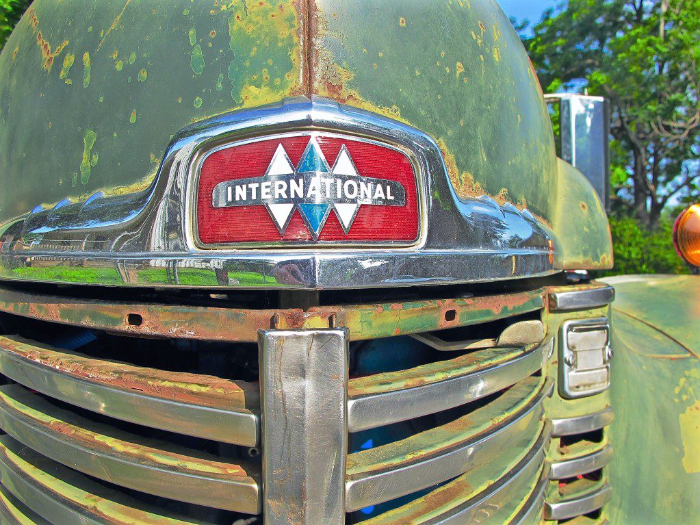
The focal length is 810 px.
What depth does the camera see the hood emblem at?
It's roughly 69.3 centimeters from the lens.

Depth check: which is nearer the camera, the metal latch or the chrome trim strip @ (x=440, y=393)?
The chrome trim strip, it seems.

Can you tell how far pixel (x=29, y=241) is from the camera?
Depth: 82.5 centimeters.

